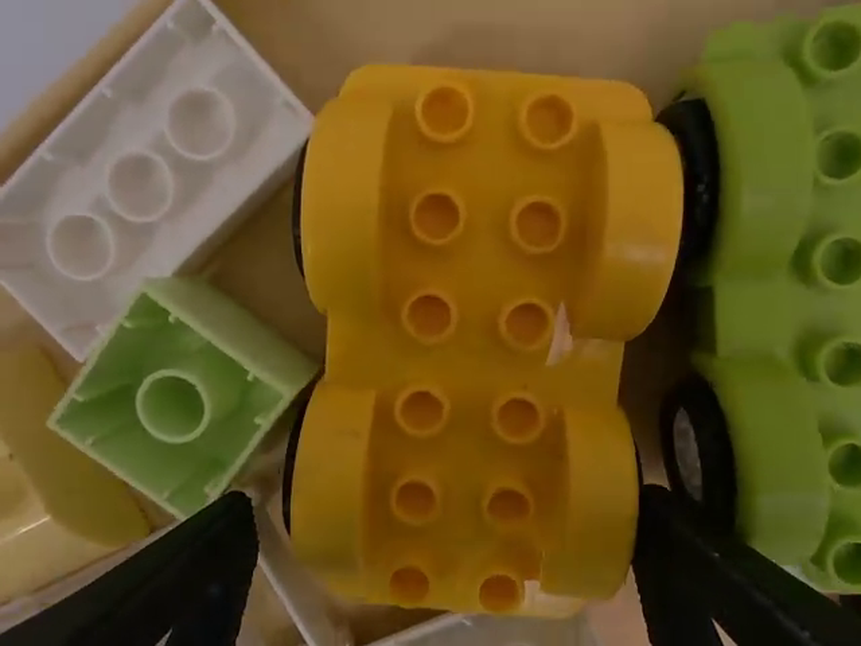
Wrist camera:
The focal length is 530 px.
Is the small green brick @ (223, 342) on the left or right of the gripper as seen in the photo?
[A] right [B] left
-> B
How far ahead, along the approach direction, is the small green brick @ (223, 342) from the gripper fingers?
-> 0.4 inches.
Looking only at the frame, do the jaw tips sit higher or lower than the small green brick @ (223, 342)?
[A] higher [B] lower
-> B
